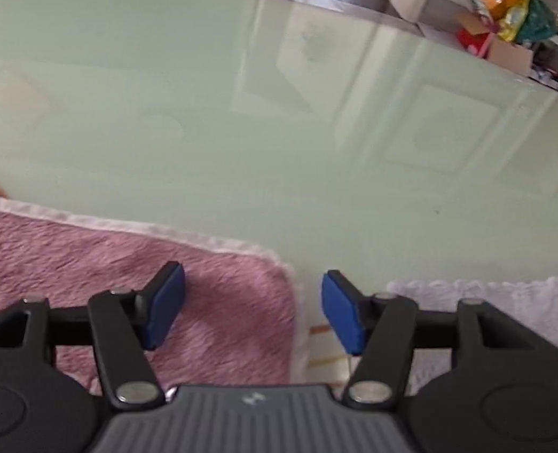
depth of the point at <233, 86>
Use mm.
249
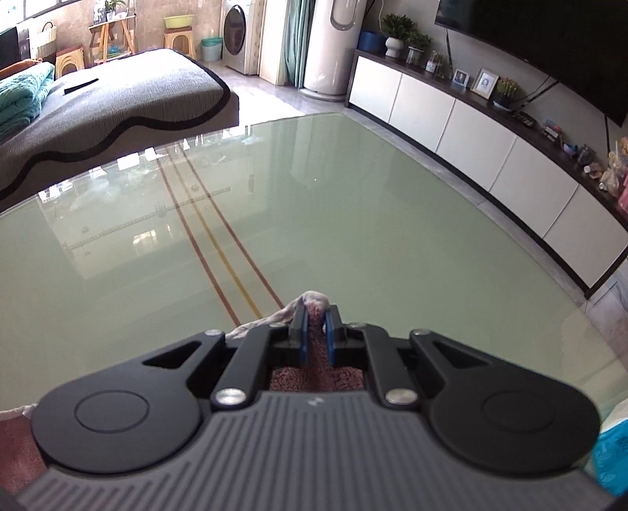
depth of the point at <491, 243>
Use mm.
323
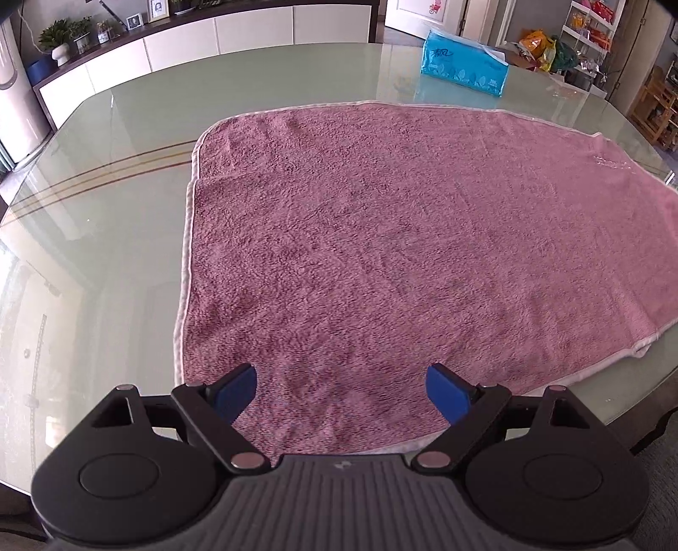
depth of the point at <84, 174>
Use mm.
280
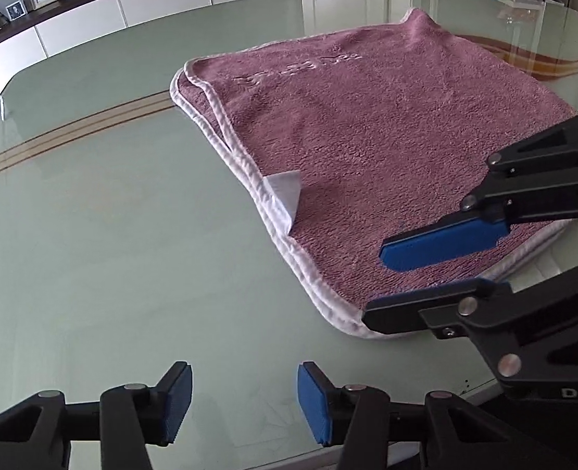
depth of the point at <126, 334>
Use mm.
195
